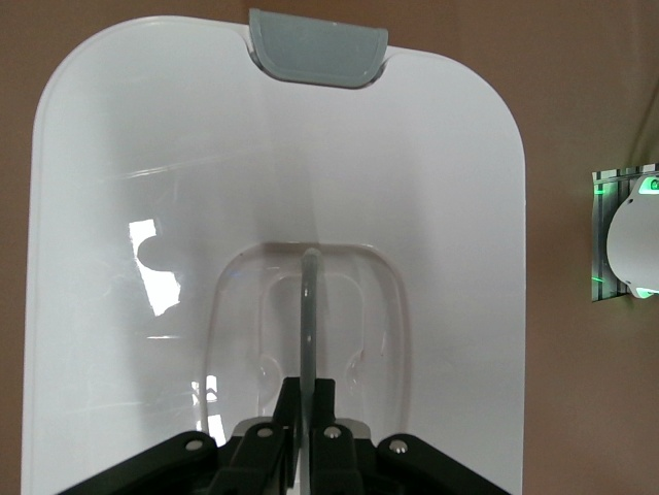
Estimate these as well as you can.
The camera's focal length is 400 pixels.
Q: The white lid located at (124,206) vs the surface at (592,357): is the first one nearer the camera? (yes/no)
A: yes
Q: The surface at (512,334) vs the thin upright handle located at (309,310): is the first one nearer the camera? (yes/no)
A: no
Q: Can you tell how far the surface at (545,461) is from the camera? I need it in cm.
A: 60.9 centimetres
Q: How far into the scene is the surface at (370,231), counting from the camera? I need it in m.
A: 0.208 metres
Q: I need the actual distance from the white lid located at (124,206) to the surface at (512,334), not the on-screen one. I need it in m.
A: 0.207 metres
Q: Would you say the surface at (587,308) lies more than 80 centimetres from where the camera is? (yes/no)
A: no
